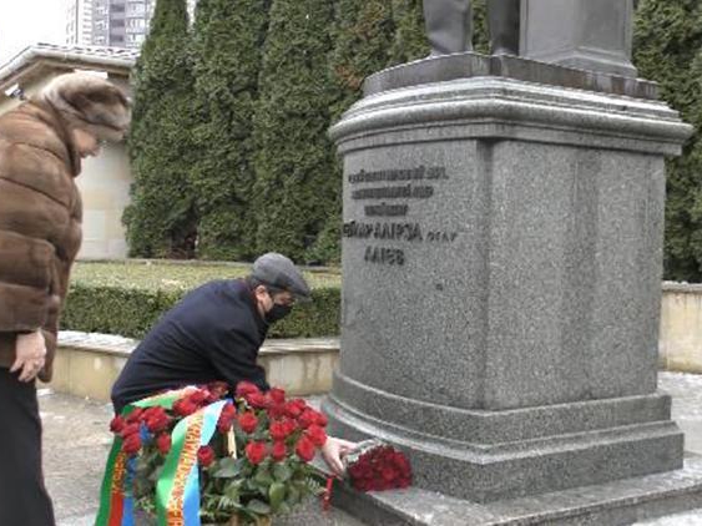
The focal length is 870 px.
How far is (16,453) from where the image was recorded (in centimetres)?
283

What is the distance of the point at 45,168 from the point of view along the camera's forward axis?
270 cm

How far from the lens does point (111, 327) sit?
702 centimetres

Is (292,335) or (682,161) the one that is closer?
(292,335)

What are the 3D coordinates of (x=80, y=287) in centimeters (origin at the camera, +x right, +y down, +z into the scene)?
(-230, 21, 730)

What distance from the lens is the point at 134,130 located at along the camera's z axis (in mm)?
14255

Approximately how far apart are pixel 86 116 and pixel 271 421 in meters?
1.35

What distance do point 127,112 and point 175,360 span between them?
1312mm

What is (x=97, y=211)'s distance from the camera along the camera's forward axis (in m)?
15.2

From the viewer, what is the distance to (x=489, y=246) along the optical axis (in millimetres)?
3782

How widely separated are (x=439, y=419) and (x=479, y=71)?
62.0 inches

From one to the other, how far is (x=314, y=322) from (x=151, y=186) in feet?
24.4

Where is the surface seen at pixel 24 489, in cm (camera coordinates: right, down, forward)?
(-109, 75, 285)

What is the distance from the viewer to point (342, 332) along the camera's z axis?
472 centimetres

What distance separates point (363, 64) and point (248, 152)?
8.83 feet

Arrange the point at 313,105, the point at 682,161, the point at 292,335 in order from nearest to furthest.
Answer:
the point at 292,335 < the point at 682,161 < the point at 313,105

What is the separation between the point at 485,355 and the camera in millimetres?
3791

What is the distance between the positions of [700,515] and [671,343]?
413cm

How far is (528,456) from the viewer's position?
376 centimetres

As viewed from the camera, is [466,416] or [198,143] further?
[198,143]

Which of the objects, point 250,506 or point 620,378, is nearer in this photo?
point 250,506

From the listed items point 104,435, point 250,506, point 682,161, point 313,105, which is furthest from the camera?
point 313,105

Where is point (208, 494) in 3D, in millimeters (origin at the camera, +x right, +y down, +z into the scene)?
(-533, 868, 3245)
